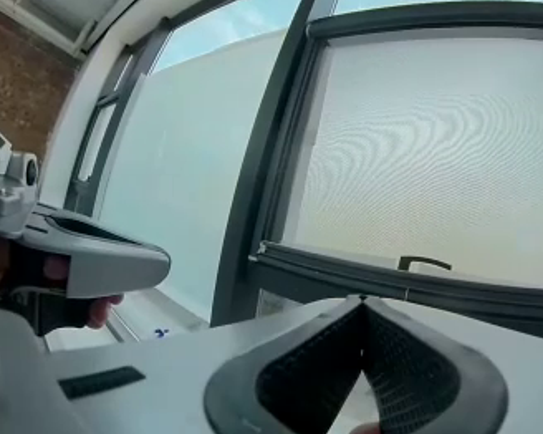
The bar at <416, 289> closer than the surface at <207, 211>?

yes

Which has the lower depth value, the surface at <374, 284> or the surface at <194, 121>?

surface at <374, 284>

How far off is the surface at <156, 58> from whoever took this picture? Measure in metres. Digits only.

1.857

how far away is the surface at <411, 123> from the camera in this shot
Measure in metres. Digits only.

0.577

